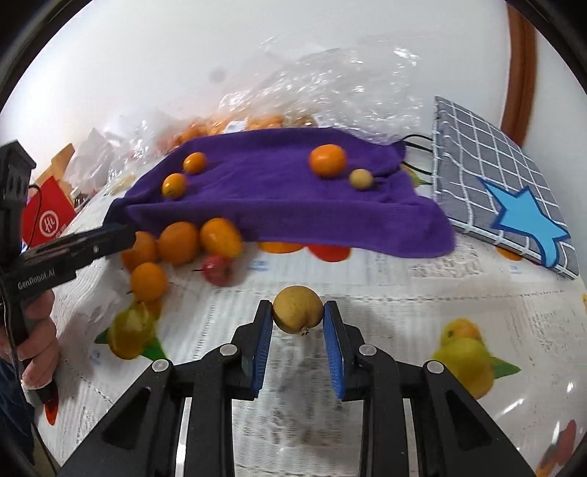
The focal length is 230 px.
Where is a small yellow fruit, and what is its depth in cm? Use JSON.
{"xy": [298, 307], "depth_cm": 11.0}
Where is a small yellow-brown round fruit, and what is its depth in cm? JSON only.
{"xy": [361, 179], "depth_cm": 22.2}
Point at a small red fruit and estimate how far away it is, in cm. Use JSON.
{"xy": [217, 269], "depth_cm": 15.6}
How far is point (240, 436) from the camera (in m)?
0.090
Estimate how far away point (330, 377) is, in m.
0.114
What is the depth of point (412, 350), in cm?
11.9
